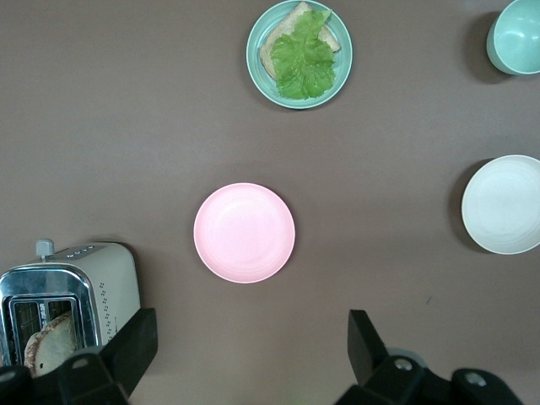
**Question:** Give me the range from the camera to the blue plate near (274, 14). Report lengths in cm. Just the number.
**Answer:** 61.3

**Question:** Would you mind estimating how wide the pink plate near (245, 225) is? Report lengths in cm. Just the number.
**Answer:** 20.0

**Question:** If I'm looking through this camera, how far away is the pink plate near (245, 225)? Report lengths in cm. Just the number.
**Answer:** 66.3

